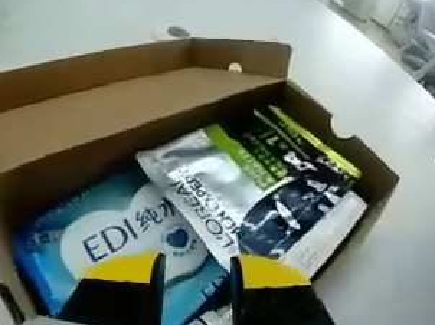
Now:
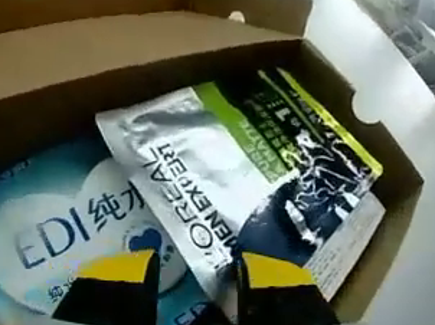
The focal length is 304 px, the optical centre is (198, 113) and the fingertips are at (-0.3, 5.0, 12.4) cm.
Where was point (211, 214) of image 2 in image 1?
[220, 213]
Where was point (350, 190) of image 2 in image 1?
[331, 191]
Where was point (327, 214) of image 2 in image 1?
[311, 210]
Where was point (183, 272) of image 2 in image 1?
[205, 256]
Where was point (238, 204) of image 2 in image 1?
[240, 206]
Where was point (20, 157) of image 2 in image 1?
[86, 186]
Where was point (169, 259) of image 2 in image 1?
[193, 248]
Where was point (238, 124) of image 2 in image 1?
[237, 152]
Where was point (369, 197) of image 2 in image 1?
[350, 195]
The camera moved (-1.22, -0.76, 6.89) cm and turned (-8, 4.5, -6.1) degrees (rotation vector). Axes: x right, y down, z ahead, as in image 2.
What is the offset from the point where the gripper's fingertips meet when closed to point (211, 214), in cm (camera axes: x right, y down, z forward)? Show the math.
Same point in image 1: (220, 213)
Lens distortion: small
Corrected for the turn = (220, 213) rotated by (8, -4.5, 6.1) degrees = (188, 168)
Shift in y = 168 - 214 = -46 px
Pixels from centre = 168 - 113 = 55 px
Depth = (focal length * move down - pixels from centre * move ahead) / shift = (304 * (-0.76) - 55 * 6.89) / (-46) = (-231.04 - 378.95) / (-46) = -609.99 / (-46) = 13.3 cm
Right of the camera ~ 0.6 cm
Down from the camera ~ 4.6 cm
From the fingertips = (right, down, depth) - fingertips = (0.6, 4.6, 13.3) - (-0.3, 5.0, 12.4) = (0.9, -0.4, 0.9) cm
Between the fingers? maybe
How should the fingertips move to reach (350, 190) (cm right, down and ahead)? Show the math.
Same point in image 1: (331, 191)
Lens distortion: too large to triangulate
Depth ~ 17.5 cm
Right of the camera ~ 9.8 cm
Down from the camera ~ 5.0 cm
From the fingertips = (right, down, depth) - fingertips = (9.8, 5.0, 17.5) - (-0.3, 5.0, 12.4) = (10.1, 0.0, 5.1) cm
Between the fingers? no
